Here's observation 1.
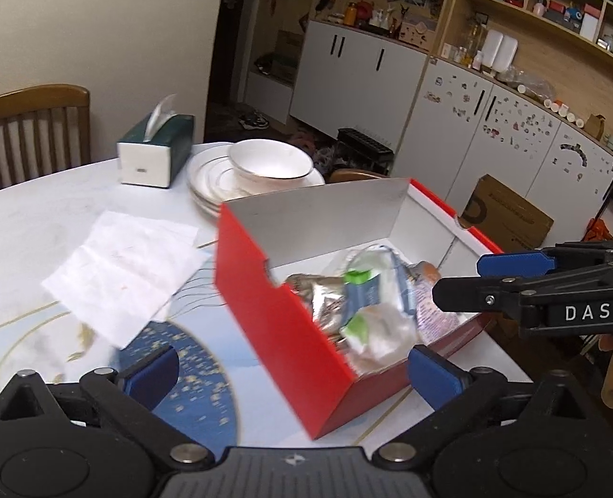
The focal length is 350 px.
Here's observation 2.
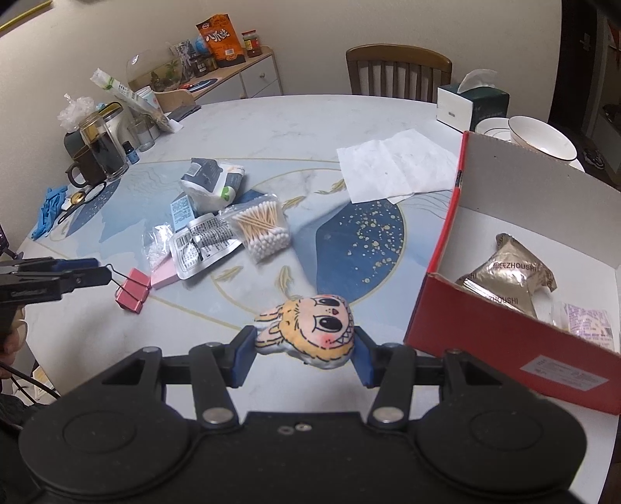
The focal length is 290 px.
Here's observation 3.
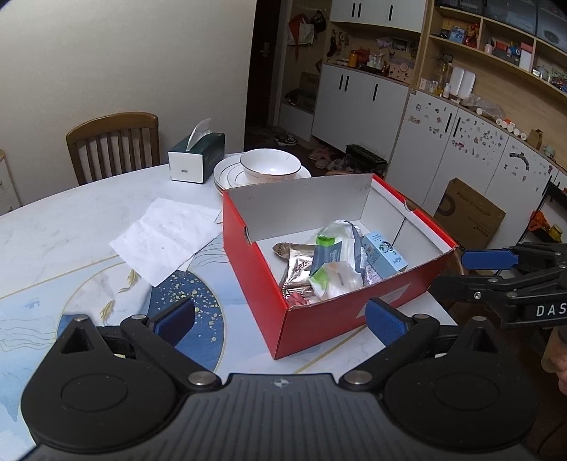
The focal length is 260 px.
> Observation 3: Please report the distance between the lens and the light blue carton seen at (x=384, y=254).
34.1 centimetres
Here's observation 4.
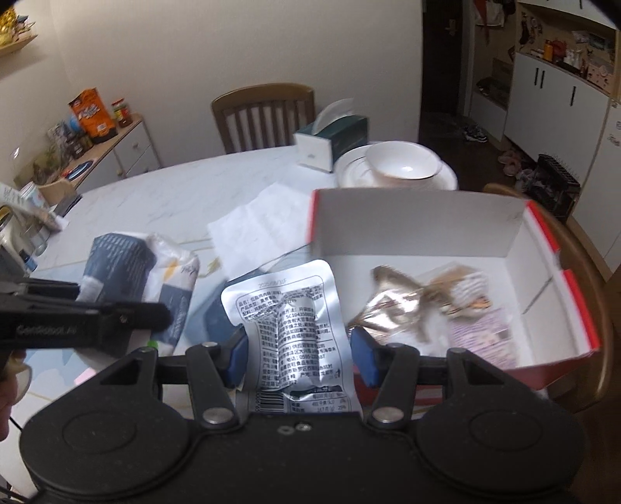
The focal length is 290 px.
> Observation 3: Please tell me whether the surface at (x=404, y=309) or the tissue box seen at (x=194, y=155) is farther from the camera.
the tissue box seen at (x=194, y=155)
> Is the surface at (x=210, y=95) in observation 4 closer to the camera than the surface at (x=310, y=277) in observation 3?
no
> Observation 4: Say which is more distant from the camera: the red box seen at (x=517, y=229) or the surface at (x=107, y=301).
the red box seen at (x=517, y=229)
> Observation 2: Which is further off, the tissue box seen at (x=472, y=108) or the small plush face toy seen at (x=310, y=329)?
the tissue box
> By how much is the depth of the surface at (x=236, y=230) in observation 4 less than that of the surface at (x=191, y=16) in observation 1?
56.8 centimetres
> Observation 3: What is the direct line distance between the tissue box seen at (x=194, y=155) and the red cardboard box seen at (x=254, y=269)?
34.9 centimetres
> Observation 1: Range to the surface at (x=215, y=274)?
37.8 centimetres
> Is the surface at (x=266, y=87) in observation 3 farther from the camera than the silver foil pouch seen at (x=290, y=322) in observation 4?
yes
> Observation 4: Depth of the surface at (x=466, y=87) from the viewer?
216.9 centimetres
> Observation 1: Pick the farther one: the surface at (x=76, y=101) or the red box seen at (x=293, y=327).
the surface at (x=76, y=101)
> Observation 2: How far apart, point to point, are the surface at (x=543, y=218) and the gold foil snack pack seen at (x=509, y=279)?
12.5 centimetres
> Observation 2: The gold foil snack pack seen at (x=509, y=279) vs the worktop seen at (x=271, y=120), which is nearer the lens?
the gold foil snack pack
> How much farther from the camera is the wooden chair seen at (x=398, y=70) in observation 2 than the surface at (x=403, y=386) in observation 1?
66.2 centimetres
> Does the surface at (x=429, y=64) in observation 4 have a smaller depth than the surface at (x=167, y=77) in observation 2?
no
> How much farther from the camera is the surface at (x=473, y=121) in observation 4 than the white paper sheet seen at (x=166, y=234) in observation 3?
189.0 centimetres
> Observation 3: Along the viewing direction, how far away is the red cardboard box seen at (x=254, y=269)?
29.0 centimetres
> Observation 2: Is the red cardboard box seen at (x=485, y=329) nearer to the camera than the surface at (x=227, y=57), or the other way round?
the red cardboard box seen at (x=485, y=329)
